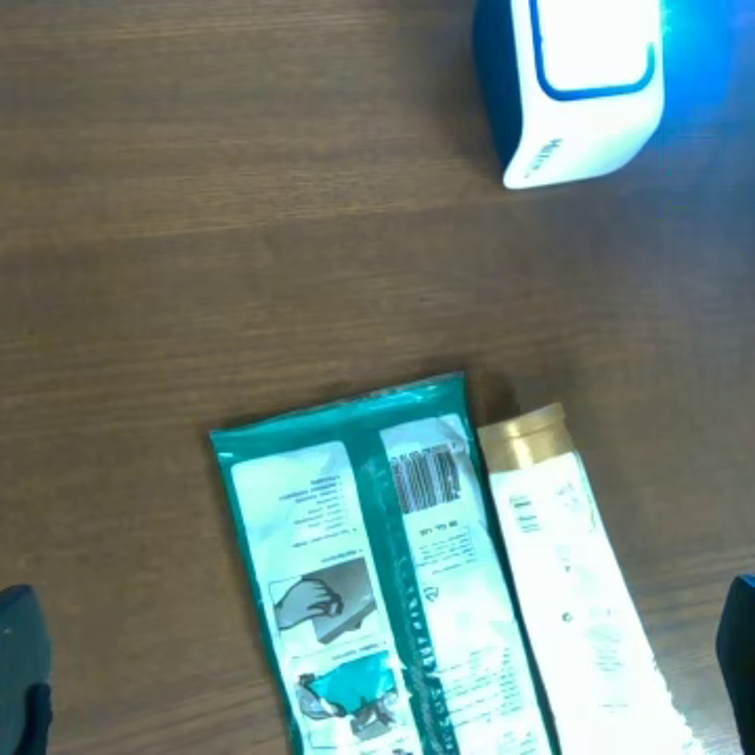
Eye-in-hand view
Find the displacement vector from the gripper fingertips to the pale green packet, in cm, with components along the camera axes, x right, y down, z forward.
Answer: (-1.7, 2.5, 26.7)
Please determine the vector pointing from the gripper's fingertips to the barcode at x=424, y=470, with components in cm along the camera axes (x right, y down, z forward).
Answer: (2.0, 1.7, 27.7)
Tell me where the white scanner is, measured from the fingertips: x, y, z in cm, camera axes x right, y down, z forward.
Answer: (9.6, -21.0, 27.0)
